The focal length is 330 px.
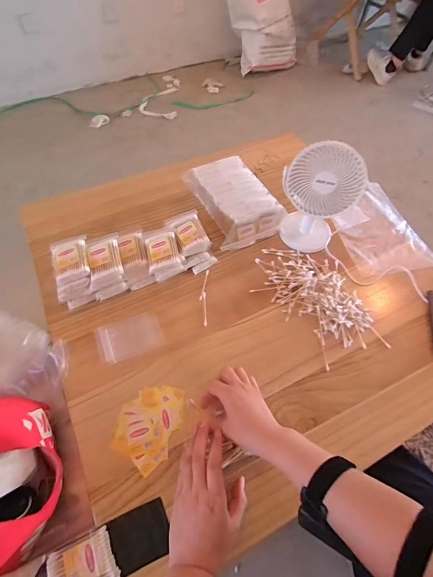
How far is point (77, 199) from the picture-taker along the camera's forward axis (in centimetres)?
80.8

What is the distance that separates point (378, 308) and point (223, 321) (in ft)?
0.997

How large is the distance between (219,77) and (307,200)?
76.30 inches

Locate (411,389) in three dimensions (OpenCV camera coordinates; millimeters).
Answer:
(343, 175, 600)

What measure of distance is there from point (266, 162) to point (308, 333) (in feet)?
1.656

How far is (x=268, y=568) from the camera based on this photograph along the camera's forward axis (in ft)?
2.955

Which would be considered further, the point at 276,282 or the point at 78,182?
the point at 78,182

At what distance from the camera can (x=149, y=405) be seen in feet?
1.802

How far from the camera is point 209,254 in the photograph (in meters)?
0.698

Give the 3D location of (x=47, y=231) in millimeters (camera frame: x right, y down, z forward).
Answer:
(-370, -127, 716)

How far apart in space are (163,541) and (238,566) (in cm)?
58.0

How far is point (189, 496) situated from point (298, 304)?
366 mm

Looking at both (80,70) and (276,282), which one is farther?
(80,70)

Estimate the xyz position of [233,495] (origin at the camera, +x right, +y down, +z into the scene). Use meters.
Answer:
(0.023, 0.287, 0.488)

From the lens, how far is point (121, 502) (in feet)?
1.608

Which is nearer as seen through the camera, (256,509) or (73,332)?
(256,509)

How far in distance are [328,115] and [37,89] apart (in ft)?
5.208

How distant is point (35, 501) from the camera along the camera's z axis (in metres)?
0.432

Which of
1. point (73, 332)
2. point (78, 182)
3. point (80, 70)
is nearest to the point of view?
point (73, 332)

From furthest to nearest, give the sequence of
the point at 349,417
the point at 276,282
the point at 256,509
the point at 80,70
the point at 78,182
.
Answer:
the point at 80,70, the point at 78,182, the point at 276,282, the point at 349,417, the point at 256,509

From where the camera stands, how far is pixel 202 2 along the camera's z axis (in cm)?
188.6

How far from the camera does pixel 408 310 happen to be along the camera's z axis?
0.661m

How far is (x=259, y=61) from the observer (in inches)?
84.42
